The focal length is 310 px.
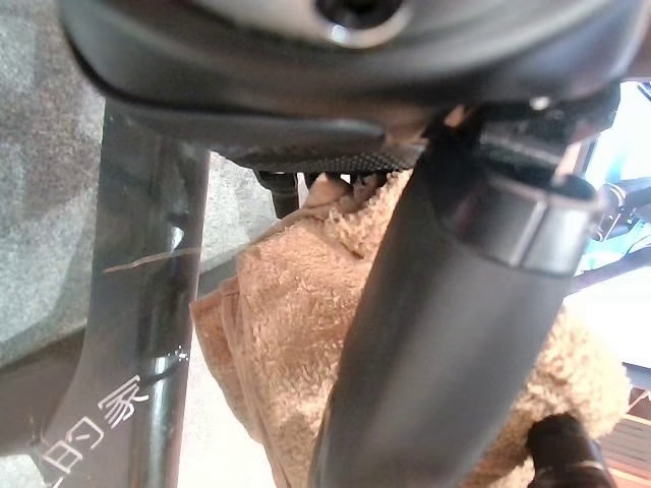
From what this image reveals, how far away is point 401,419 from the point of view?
2.77 inches

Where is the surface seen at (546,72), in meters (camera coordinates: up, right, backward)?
(0.028, 0.031, -0.047)

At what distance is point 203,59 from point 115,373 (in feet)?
0.725

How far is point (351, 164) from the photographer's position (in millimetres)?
78

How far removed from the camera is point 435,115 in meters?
0.055

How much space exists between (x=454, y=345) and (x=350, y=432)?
3.7cm

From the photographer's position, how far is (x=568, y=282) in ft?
0.192

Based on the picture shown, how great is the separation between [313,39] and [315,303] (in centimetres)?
7.5

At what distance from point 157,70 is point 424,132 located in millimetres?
46

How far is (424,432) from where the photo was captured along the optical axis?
7.0cm

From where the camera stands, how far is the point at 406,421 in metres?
0.070

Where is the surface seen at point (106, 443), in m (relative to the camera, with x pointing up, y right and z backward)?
(-0.120, -0.148, -0.196)

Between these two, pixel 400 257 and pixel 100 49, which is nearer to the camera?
pixel 100 49

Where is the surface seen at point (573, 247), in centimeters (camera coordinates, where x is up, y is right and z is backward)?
(0.1, 4.1, -5.5)

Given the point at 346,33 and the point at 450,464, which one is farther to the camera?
the point at 450,464

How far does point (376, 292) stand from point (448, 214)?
0.078 feet

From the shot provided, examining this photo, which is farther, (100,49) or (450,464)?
(450,464)

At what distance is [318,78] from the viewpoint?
0.158ft

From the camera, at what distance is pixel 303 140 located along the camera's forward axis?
0.061 metres

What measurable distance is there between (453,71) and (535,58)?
0.038ft

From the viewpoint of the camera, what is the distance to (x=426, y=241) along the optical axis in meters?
0.060
